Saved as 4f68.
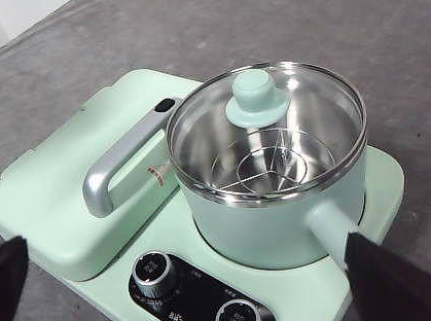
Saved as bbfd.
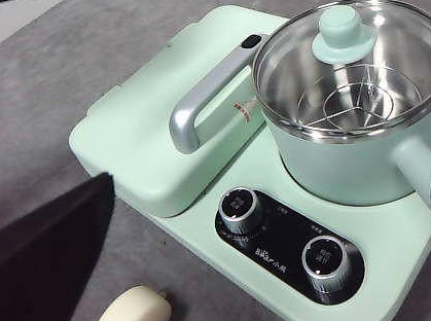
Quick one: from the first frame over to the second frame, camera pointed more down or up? down
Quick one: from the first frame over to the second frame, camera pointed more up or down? down
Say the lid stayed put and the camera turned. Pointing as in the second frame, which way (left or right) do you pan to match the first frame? right
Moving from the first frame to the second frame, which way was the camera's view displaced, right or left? left
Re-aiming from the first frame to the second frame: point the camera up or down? down
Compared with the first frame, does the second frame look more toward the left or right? left
